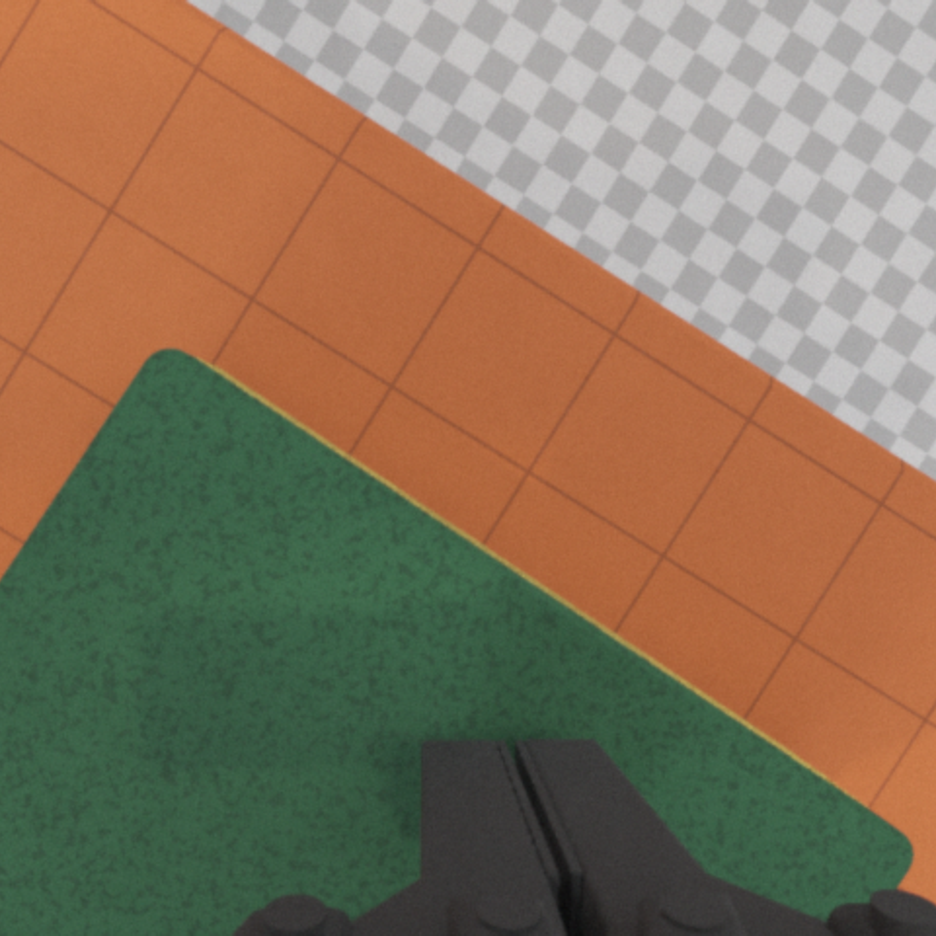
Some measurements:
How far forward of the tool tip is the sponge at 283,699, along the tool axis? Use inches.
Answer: The sponge at 283,699: 0.3 in.
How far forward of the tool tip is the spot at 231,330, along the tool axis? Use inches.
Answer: The spot at 231,330: 1.6 in.
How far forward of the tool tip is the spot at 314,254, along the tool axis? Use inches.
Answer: The spot at 314,254: 1.6 in.
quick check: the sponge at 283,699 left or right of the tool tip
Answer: Left, no doubt.
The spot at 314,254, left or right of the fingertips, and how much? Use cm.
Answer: It comes to 2.4 cm left.
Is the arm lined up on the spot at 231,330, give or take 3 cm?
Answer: nope
